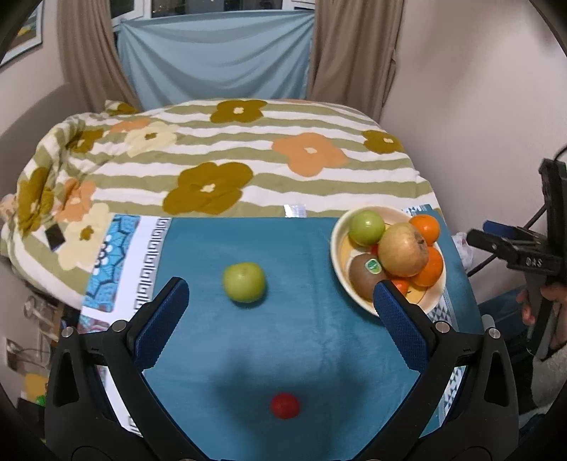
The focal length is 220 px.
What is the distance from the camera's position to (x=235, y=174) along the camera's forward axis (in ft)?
2.250

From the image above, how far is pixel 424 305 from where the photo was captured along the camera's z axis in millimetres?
244

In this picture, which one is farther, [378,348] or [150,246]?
[150,246]

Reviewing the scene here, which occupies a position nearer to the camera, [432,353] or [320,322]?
[432,353]

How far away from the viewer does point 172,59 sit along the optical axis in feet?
3.266

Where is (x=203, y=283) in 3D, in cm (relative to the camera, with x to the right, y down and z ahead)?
(-10.6, 8.9, 27.4)

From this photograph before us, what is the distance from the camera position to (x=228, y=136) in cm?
83.9

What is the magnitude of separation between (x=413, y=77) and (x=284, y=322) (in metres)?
1.304

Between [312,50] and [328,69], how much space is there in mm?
160

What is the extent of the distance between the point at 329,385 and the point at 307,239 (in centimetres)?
21.6

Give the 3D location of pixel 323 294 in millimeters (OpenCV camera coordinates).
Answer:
(56, 102, 278)

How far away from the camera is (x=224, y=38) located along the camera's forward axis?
97.6cm

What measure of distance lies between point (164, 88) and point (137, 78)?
0.236 m

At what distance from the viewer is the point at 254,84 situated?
1.265 meters

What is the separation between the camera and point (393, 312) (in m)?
0.082

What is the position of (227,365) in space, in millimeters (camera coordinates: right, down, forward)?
(-63, 173, 208)

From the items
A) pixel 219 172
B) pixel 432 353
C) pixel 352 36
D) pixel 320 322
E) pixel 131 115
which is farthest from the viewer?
pixel 131 115

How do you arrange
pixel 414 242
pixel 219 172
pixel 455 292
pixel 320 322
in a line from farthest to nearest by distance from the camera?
pixel 219 172
pixel 455 292
pixel 320 322
pixel 414 242

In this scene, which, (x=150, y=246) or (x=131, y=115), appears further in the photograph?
(x=131, y=115)

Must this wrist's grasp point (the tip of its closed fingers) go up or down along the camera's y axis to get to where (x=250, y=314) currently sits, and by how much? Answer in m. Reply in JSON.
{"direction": "down", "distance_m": 0.086}

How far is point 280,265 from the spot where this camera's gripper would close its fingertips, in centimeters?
17.6

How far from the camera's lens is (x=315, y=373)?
0.681 ft

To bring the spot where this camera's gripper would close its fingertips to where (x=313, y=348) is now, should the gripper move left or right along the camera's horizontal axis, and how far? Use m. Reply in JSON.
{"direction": "right", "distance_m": 0.038}

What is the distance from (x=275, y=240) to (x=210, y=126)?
0.790 meters

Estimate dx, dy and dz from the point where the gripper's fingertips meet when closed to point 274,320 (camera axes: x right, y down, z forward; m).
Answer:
(-0.009, 0.092, 0.121)

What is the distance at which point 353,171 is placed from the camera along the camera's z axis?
2.492ft

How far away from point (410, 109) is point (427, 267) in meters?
1.096
